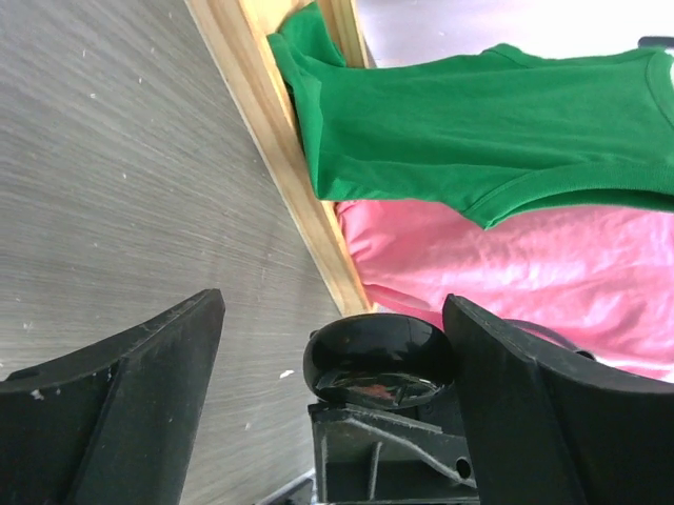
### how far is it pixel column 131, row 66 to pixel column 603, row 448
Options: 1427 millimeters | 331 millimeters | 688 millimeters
331 millimeters

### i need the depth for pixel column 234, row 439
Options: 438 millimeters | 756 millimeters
438 millimeters

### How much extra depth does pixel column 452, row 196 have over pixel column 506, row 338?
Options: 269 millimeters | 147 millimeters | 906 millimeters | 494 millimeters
269 millimeters

